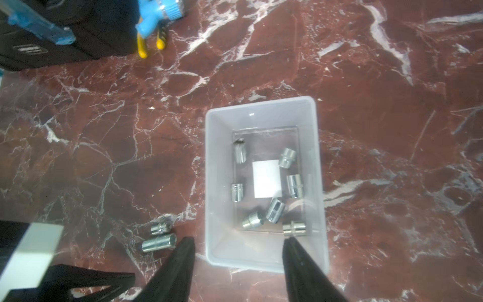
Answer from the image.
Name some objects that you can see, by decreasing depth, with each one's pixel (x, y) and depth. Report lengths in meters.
yellow handled pliers: [161, 35]; 0.292 m
silver metal socket: [165, 226]; 0.246 m
clear plastic bin: [236, 136]; 0.246 m
silver metal socket: [239, 146]; 0.243 m
silver metal socket: [169, 241]; 0.239 m
silver metal socket: [288, 156]; 0.224 m
silver metal socket: [237, 189]; 0.222 m
silver metal socket: [255, 220]; 0.220 m
silver metal socket: [275, 210]; 0.219 m
silver metal socket: [295, 184]; 0.205 m
silver metal socket: [294, 228]; 0.199 m

